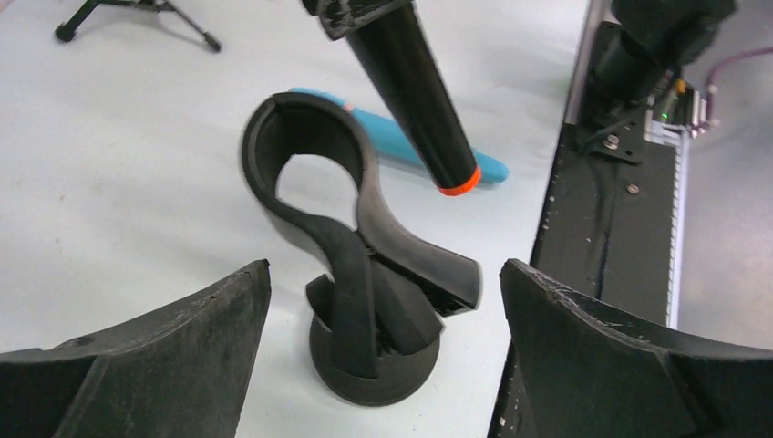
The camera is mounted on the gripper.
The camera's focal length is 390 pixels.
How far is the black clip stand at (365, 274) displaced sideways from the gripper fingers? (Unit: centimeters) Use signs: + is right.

-0.6

